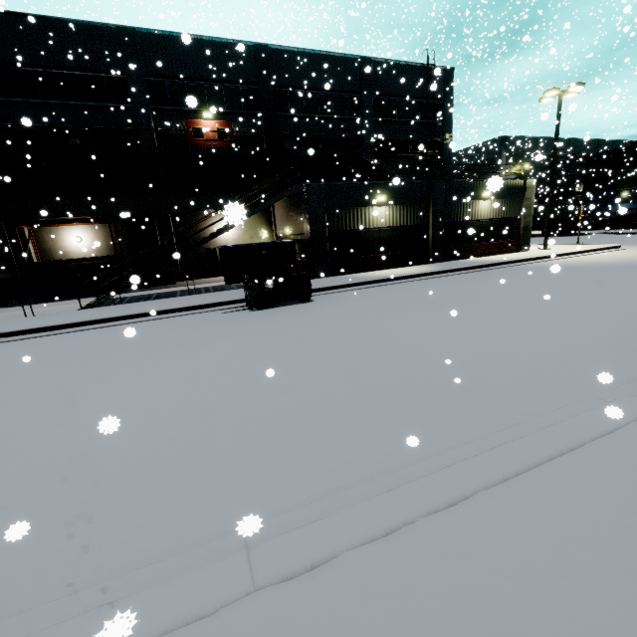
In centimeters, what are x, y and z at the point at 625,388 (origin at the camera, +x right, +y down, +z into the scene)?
(456, 104, 473)

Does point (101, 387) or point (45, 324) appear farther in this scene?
point (45, 324)

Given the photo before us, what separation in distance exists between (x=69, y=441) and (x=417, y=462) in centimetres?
486

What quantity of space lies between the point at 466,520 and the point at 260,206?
52.5ft

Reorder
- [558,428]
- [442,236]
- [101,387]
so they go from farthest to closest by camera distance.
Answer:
1. [442,236]
2. [101,387]
3. [558,428]

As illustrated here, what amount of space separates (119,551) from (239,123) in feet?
81.9

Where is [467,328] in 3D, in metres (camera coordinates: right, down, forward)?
(3.80, 0.27, 8.14)

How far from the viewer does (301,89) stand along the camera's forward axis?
2300 cm

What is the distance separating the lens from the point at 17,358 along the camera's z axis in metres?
8.65

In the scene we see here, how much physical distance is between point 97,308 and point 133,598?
14550 millimetres

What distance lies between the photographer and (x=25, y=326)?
1110 centimetres

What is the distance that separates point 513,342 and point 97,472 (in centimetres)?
776

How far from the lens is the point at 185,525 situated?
310cm

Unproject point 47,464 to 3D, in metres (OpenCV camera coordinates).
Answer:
(-3.55, 1.91, 4.16)

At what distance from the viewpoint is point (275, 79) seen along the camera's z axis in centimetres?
2225

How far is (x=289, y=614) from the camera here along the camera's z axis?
2062mm

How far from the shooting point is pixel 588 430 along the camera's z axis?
138 inches

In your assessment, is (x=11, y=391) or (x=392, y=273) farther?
(x=392, y=273)

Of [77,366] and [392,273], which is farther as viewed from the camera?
[392,273]

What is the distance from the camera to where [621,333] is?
7.04 meters

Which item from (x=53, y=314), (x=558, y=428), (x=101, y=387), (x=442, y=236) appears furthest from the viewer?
(x=442, y=236)

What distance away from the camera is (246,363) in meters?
7.00

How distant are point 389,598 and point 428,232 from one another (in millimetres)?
20452
